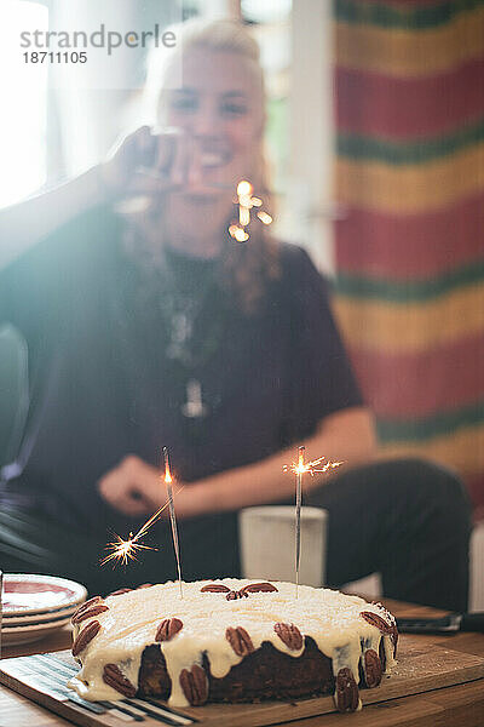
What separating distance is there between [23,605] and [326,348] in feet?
2.29

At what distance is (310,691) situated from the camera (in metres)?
0.57

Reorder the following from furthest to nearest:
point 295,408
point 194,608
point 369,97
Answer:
point 369,97 → point 295,408 → point 194,608

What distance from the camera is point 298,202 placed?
75.1 inches

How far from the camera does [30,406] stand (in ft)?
4.16

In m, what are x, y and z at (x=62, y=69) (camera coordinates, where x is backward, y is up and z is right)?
(-1.01, 0.32, -0.20)

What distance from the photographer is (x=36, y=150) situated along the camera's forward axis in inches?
40.6

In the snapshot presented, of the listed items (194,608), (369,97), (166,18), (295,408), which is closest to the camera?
(194,608)

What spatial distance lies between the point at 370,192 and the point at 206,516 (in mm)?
1058

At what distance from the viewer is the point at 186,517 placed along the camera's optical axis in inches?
46.1

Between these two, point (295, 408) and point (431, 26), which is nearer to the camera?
point (295, 408)

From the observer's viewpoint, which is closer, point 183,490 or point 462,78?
point 183,490

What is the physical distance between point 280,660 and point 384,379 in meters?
1.48

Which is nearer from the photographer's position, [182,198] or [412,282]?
[182,198]

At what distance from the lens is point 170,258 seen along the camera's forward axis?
1237 millimetres

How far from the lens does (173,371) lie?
123cm

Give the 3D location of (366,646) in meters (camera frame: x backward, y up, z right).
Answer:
(-0.60, -0.18, 0.08)

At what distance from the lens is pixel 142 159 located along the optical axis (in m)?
1.02

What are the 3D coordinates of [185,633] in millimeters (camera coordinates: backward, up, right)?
(-569, -167, -35)

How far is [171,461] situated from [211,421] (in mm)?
76

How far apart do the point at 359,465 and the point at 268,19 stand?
795 mm

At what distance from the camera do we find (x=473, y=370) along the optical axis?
2.07 meters

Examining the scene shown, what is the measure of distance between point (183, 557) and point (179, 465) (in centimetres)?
23
